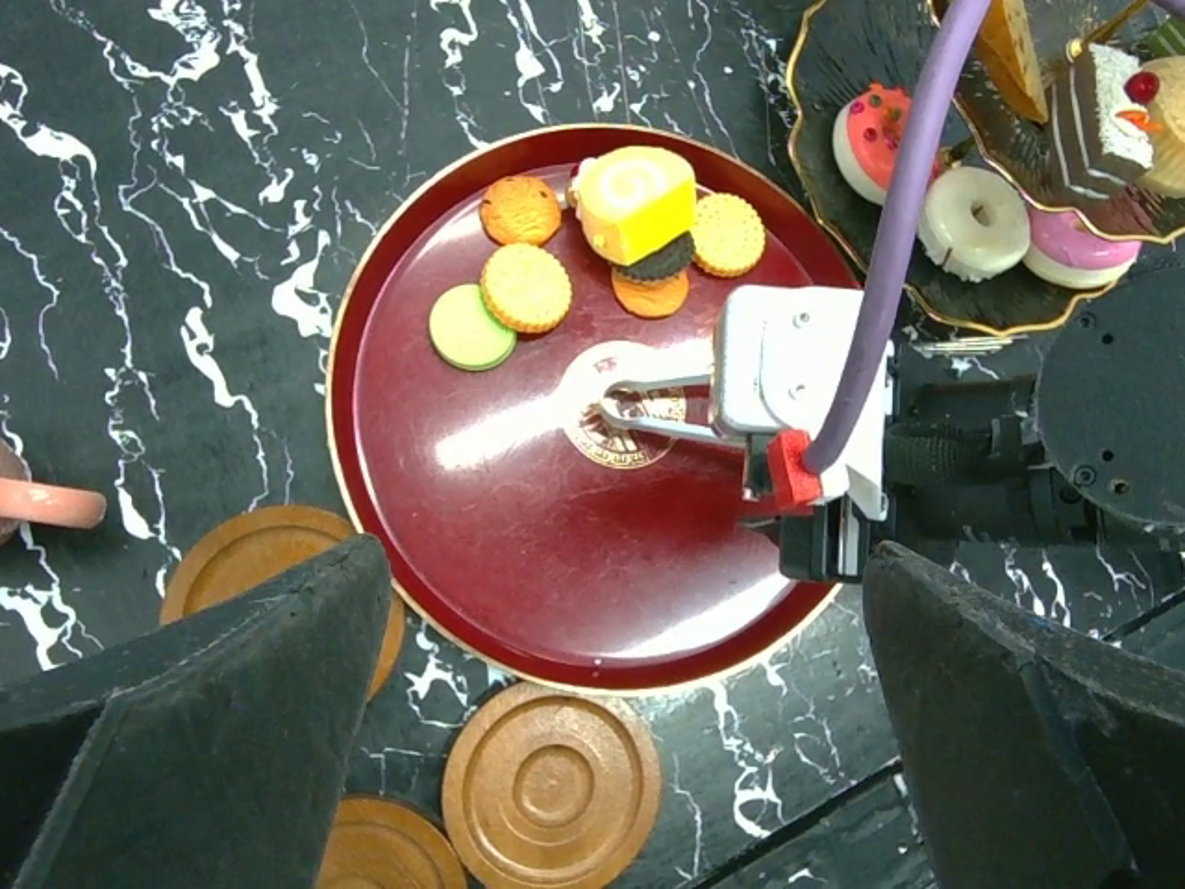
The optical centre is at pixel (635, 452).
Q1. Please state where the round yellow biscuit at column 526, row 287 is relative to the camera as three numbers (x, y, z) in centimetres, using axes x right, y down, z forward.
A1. (-5.6, -8.5, 41.6)

